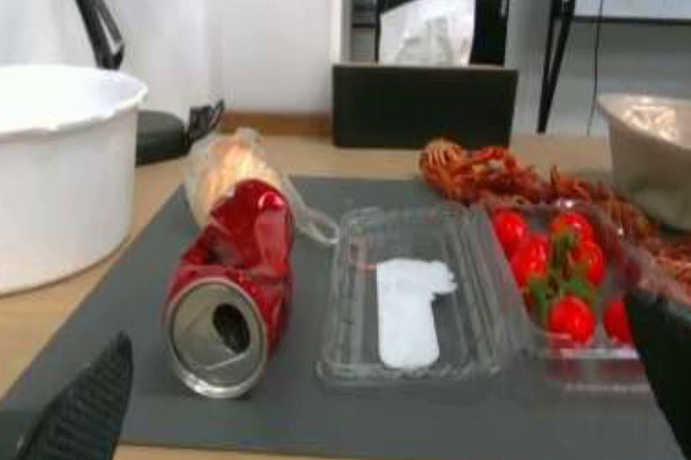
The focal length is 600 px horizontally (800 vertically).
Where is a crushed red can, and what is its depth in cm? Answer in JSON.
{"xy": [229, 295], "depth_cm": 29.6}
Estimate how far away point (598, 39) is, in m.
2.666
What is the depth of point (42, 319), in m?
0.392
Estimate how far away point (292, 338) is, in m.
0.370
